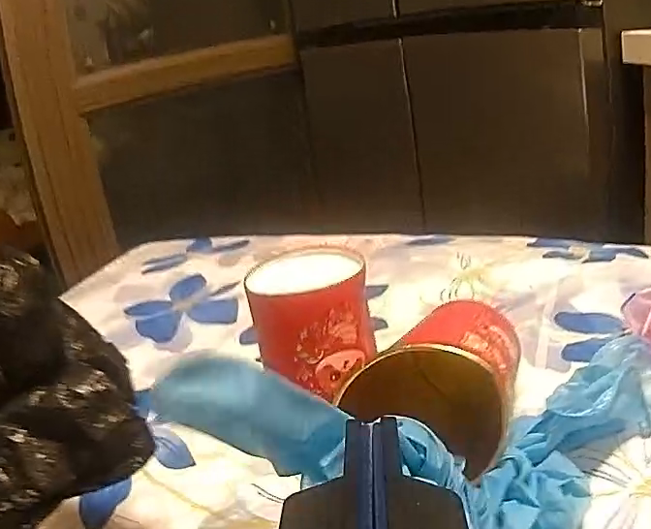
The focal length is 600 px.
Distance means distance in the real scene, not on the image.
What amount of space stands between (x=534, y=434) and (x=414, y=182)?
931 mm

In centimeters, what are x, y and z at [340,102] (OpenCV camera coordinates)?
(2.8, -33.8, 121.6)

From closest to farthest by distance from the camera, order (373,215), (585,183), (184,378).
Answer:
(184,378) < (585,183) < (373,215)

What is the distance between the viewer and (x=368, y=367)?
0.688 ft

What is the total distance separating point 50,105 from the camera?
1.05m

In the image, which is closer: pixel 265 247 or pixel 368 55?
pixel 265 247

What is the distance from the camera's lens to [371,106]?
113.9 cm

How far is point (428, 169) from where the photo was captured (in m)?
1.08

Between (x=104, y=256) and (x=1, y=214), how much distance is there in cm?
68.3

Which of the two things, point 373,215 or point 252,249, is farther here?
point 373,215

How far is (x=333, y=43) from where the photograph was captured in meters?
1.17

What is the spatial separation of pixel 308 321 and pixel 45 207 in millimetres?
1010

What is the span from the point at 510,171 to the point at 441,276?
562 mm

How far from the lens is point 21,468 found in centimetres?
14.4

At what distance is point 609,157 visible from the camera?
827 mm

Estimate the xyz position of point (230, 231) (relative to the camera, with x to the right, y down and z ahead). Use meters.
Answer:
(-0.224, -0.079, 1.392)

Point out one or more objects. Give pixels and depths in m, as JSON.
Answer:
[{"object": "tipped red cup", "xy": [450, 374], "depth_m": 0.201}]

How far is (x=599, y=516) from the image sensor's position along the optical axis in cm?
19.9
